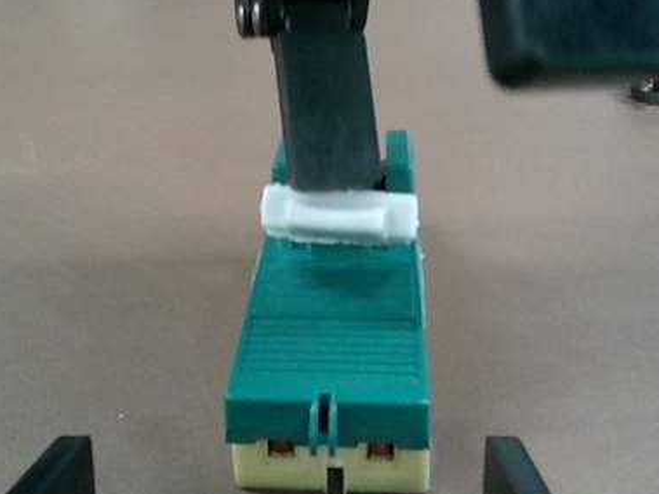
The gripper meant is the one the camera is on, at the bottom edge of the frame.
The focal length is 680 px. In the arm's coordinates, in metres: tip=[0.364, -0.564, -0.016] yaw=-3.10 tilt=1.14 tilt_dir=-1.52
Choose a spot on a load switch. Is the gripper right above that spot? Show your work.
Load switch: at (332, 360)
Going straight down, the gripper lands at: (288, 476)
Gap right in the image ≈ 0.012 m
Gap up in the image ≈ 0.001 m
Image right, in the arm's axes = (cos(yaw), sin(yaw)) = (cos(-3.10), sin(-3.10)) = (-0.999, -0.042)
Image up, in the arm's axes = (-sin(yaw), cos(yaw)) = (0.042, -0.999)
Move = gap right × image right + gap up × image up = 0.012 × (-0.999, -0.042) + 0.001 × (0.042, -0.999) = (-0.012, -0.002) m
New position = tip + move = (0.364, -0.564) + (-0.012, -0.002) = (0.352, -0.566) m
Distance to move = √((-0.012)² + (-0.002)²) = 0.012 m
Lined up (within 0.02 m)? 0.012 < 0.02, so yes
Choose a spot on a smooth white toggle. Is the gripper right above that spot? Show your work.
Smooth white toggle: at (339, 214)
Going straight down, the gripper lands at: (288, 476)
Gap right in the image ≈ 0.015 m
Gap up in the image ≈ 0.039 m
Image right, in the arm's axes = (cos(yaw), sin(yaw)) = (cos(-3.10), sin(-3.10)) = (-0.999, -0.042)
Image up, in the arm's axes = (-sin(yaw), cos(yaw)) = (0.042, -0.999)
Move = gap right × image right + gap up × image up = 0.015 × (-0.999, -0.042) + 0.039 × (0.042, -0.999) = (-0.013, -0.040) m
New position = tip + move = (0.364, -0.564) + (-0.013, -0.040) = (0.351, -0.604) m
Distance to move = √((-0.013)² + (-0.040)²) = 0.042 m
Lined up (within 0.02 m)? 0.042 ≥ 0.02, so no
